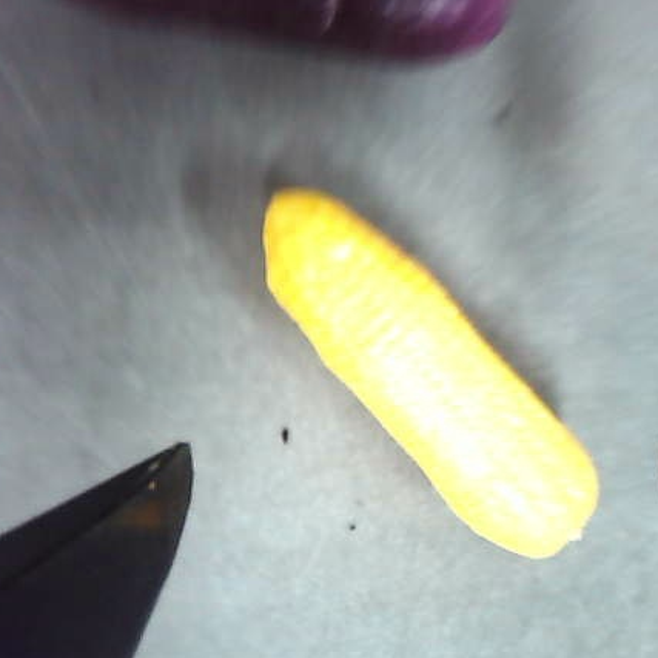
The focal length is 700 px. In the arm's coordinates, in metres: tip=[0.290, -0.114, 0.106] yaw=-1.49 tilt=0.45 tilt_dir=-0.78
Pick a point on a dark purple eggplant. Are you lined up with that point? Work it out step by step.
Dark purple eggplant: at (382, 2)
Where the gripper would land: (328, 384)
Offset right in the picture ≈ 0.010 m
Offset up in the picture ≈ 0.106 m
Picture right, in the arm's axes = (cos(yaw), sin(yaw)) = (cos(-1.49), sin(-1.49)) = (0.081, -0.997)
Picture up, in the arm's axes = (-sin(yaw), cos(yaw)) = (0.997, 0.081)
Move = offset right · picture right + offset up · picture up = 0.010 · (0.081, -0.997) + 0.106 · (0.997, 0.081) = (0.106, -0.001) m
New position = tip + move = (0.290, -0.114) + (0.106, -0.001) = (0.396, -0.115) m
Distance to move = √(0.106² + (-0.001)²) = 0.106 m
Lined up (within 0.02 m)? 0.106 ≥ 0.02, so no
